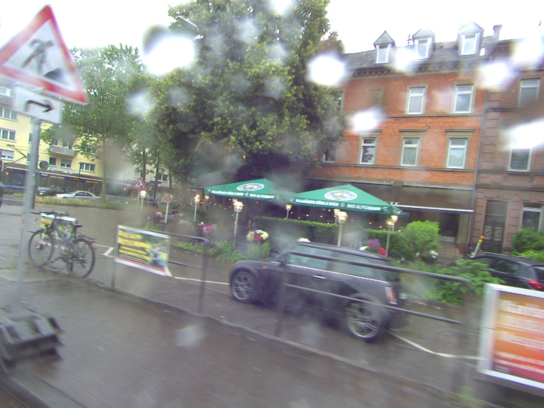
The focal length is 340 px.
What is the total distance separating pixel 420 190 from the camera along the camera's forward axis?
22.9 meters

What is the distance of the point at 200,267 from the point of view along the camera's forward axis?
10.7 meters

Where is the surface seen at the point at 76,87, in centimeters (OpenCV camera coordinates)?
(-182, -104, 312)

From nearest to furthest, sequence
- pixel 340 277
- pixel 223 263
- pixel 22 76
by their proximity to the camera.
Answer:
1. pixel 22 76
2. pixel 340 277
3. pixel 223 263

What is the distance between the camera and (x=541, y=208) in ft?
67.3

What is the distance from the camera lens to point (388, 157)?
24.3 m

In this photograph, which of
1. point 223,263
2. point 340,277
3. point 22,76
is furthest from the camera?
point 223,263

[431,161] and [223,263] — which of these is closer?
[223,263]

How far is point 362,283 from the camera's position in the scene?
5.79 m

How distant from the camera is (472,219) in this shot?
21831 millimetres

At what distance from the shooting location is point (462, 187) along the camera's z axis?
874 inches

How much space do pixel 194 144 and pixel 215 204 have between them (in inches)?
442

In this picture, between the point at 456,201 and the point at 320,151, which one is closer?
the point at 456,201

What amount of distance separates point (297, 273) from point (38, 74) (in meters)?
4.81

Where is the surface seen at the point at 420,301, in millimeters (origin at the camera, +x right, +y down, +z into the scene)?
(4275, 2707, 9956)

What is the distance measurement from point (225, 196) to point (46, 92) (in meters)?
12.2

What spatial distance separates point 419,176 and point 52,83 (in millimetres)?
23573

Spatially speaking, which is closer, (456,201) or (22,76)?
(22,76)

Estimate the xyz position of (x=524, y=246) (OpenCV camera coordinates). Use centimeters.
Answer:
(1204, 196, 1672)

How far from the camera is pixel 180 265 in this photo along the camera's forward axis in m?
10.5

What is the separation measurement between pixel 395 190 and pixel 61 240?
20535 mm

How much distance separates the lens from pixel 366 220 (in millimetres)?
24600

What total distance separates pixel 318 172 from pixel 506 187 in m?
11.9
